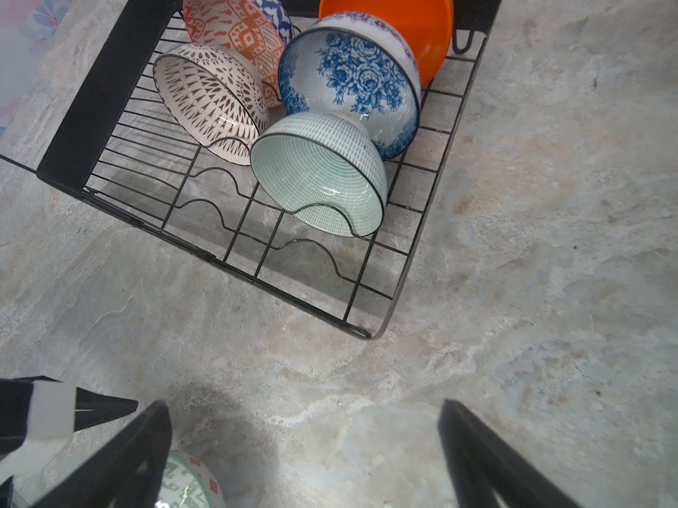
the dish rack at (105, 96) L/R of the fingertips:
left
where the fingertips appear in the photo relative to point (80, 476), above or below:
above
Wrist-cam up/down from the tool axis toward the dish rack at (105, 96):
up
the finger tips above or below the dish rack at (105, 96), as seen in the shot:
below
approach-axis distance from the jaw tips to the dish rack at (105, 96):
34.7 centimetres
